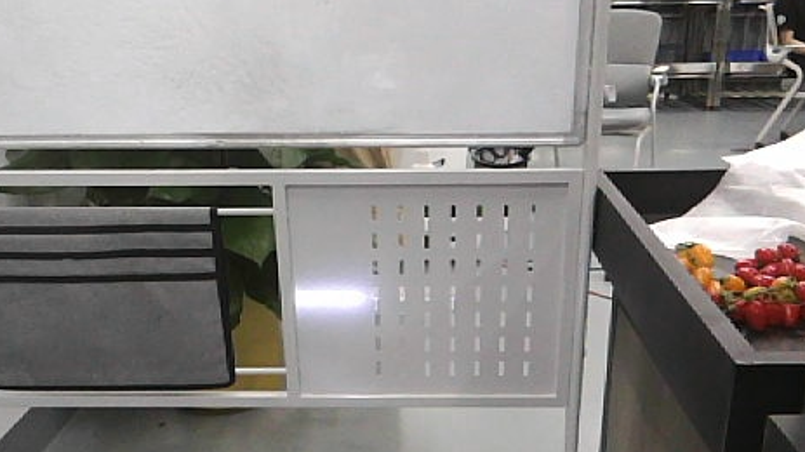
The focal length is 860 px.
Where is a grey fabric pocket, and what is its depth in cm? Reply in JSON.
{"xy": [101, 299], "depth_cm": 133.8}
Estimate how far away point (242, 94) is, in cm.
122.6
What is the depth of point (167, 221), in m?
1.291
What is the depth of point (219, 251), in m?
1.314
